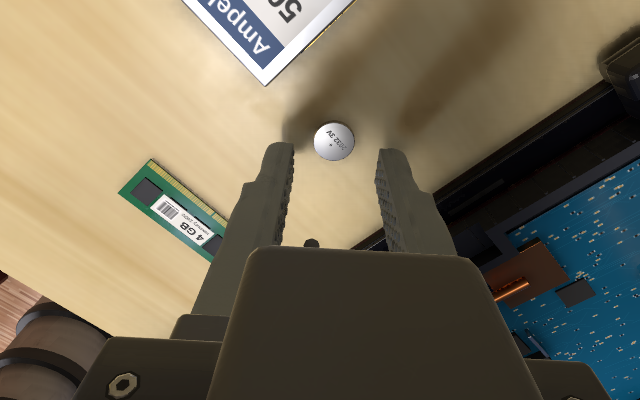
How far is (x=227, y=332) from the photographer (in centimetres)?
4.0

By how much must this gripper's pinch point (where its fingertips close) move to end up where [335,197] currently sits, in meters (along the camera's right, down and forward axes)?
(0.001, 0.015, 0.033)

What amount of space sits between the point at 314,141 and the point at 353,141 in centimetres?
1.9

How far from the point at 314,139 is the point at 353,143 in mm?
19

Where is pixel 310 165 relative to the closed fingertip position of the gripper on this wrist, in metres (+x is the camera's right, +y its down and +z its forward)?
(-0.012, -0.001, 0.023)

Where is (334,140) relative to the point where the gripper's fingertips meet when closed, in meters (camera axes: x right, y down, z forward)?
(0.000, -0.012, 0.012)

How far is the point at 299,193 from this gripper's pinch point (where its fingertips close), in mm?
39

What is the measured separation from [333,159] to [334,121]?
1.9 centimetres

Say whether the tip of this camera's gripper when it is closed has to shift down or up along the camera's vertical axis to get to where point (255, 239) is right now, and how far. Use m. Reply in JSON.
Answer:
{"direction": "down", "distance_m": 0.027}

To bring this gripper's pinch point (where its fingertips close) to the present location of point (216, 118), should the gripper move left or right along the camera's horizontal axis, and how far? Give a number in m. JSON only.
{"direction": "left", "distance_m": 0.056}

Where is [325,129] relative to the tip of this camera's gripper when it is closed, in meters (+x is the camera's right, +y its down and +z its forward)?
(-0.004, -0.017, 0.010)

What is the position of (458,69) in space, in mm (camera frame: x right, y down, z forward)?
(60, -57, 165)

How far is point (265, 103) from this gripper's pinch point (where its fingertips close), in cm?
4.3

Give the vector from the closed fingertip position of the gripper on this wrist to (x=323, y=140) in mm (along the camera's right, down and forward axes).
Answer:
(-5, -12, 13)

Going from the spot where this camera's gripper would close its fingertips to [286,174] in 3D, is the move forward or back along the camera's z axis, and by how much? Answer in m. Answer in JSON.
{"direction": "back", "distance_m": 0.030}

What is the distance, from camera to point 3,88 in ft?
0.57

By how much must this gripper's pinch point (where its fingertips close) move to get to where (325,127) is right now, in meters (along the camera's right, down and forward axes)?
(-0.004, -0.017, 0.009)

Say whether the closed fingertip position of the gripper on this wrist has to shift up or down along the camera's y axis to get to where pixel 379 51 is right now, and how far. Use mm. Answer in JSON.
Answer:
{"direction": "up", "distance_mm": 47}

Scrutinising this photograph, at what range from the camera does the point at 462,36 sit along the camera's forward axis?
0.519 ft

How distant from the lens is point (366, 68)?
16.6 centimetres
